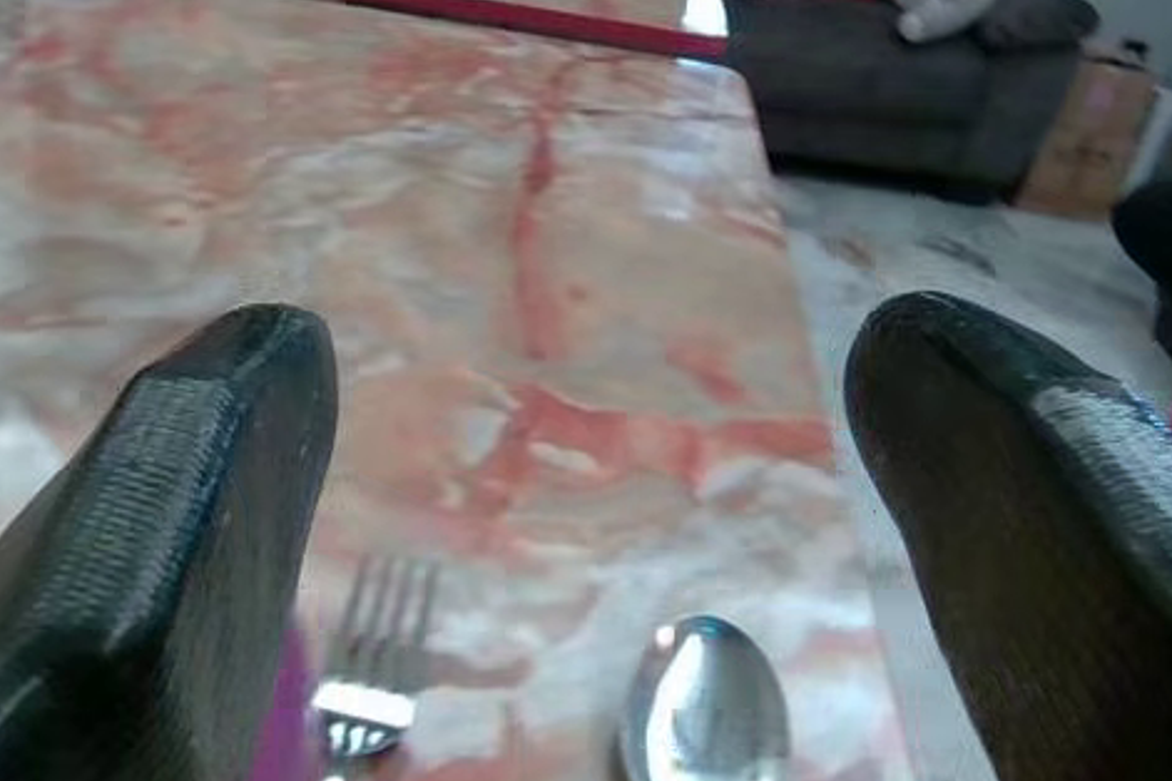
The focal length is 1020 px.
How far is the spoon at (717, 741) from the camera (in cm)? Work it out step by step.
Real span ≈ 4.1 cm
Opposite edges: (618, 741), (787, 741)
Span in pixels = 787 - 618 = 169 px
Depth = focal length * real span / span in pixels = 1020 * 4.1 / 169 = 24.7 cm
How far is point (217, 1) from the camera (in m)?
0.835
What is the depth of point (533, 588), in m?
0.295
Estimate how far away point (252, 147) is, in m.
0.564
